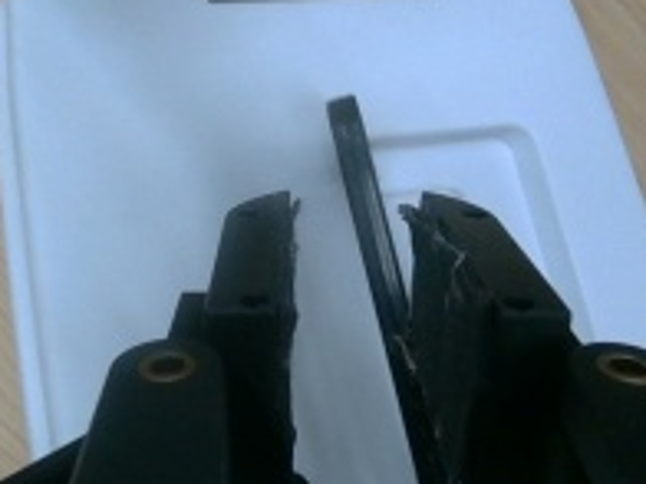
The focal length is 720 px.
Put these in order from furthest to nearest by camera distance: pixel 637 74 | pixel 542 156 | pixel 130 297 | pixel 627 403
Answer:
pixel 637 74 > pixel 542 156 > pixel 130 297 > pixel 627 403

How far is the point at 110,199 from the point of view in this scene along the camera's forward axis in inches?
6.64

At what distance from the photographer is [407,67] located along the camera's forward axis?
203 millimetres

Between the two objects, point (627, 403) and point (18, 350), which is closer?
point (627, 403)

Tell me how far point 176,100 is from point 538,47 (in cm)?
11.3

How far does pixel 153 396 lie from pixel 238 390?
1.4cm

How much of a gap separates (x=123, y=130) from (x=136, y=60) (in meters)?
0.019

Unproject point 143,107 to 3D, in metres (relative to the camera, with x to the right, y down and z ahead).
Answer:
(-0.045, -0.034, 0.176)

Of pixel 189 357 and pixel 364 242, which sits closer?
pixel 189 357

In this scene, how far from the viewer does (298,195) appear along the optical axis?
0.185m

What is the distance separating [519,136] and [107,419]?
0.170 metres

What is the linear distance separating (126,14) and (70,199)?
0.168ft

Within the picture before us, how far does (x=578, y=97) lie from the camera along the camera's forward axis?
0.219 meters

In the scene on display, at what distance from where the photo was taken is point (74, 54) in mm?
173

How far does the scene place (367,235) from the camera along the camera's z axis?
0.181 meters

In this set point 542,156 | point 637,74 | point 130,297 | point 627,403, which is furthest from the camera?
point 637,74

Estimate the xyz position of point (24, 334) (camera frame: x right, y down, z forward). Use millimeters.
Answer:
(-68, 21, 160)

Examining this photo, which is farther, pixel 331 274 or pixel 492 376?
pixel 331 274

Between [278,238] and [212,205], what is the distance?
0.265ft

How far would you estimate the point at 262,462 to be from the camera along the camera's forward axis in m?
0.084

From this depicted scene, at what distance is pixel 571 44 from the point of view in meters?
0.224

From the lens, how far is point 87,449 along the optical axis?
63 millimetres

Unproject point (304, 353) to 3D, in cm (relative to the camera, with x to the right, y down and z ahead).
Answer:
(-0.5, 2.7, 17.7)
